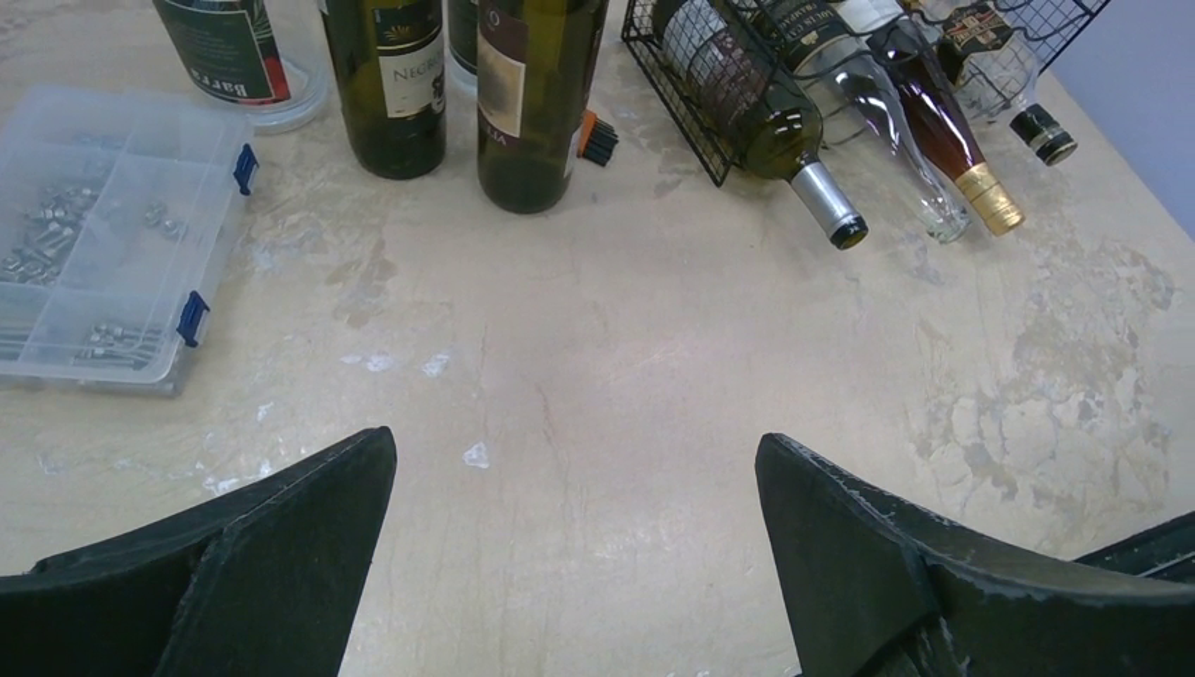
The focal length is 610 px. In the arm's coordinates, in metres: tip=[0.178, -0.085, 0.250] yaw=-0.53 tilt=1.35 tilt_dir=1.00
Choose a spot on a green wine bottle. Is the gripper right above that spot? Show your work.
Green wine bottle: at (537, 34)
Going straight down, the gripper lands at: (518, 580)
Offset right in the picture ≈ -0.019 m (measured in the arm's xy plane; from this camera angle, the point appears right of the landing spot)
Offset up in the picture ≈ 0.264 m
Picture right, in the arm's axes = (cos(yaw), sin(yaw)) = (cos(-0.53), sin(-0.53)) = (0.863, -0.506)
Picture up, in the arm's axes = (-sin(yaw), cos(yaw)) = (0.506, 0.863)
Move = offset right · picture right + offset up · picture up = -0.019 · (0.863, -0.506) + 0.264 · (0.506, 0.863) = (0.117, 0.237) m
Target = tip + move = (0.178, -0.085) + (0.117, 0.237) = (0.295, 0.152) m
Length of the move = √(0.117² + 0.237²) = 0.264 m
Lined up (within 0.02 m)? 0.264 ≥ 0.02, so no
